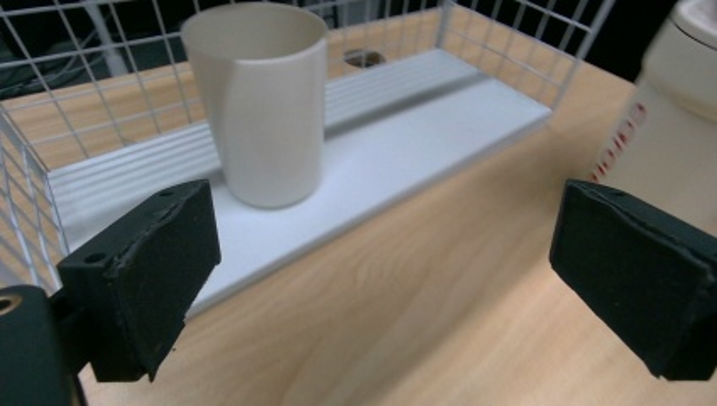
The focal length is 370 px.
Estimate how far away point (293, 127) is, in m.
0.20
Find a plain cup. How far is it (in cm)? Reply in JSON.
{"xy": [257, 102], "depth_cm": 18.1}
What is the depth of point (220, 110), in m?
0.19
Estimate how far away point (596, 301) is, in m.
0.08
